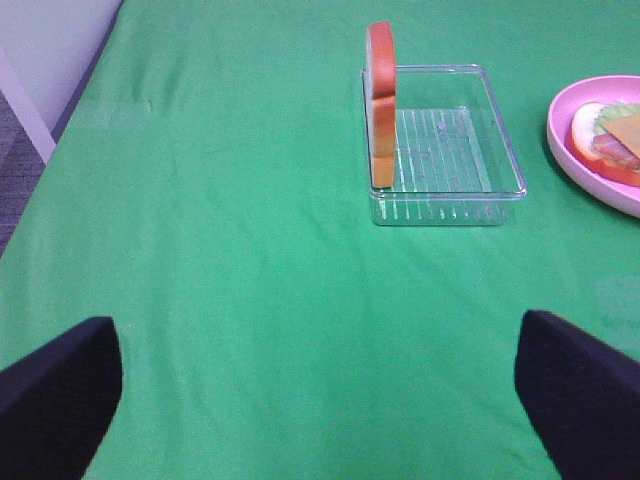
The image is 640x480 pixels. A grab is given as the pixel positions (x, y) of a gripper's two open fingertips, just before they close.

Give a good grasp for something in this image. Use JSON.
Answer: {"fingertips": [[346, 54], [407, 62]]}

